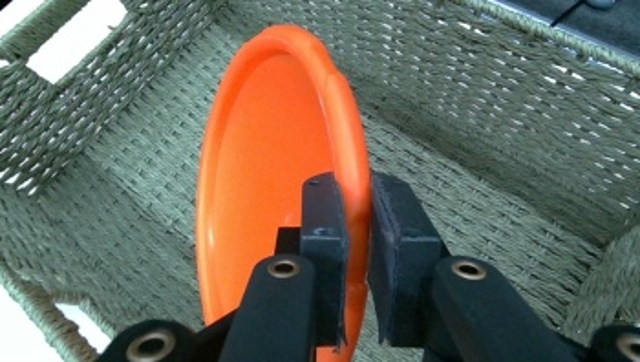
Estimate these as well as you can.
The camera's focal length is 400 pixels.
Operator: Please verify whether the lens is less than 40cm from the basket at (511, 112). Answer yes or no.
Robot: yes
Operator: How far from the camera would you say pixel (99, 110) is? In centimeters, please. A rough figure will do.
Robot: 33
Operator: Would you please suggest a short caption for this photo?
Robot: Gripper holding an orange disc-shaped object
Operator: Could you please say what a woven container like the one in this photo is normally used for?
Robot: It is normally used for storing or carrying household items.
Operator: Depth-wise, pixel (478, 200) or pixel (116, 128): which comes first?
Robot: pixel (478, 200)
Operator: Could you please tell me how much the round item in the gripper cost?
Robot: I'm sorry, but I can't tell its price from the photo.
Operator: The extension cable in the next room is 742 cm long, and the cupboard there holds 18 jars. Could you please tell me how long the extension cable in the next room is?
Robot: The extension cable in the next room is 742 cm long.
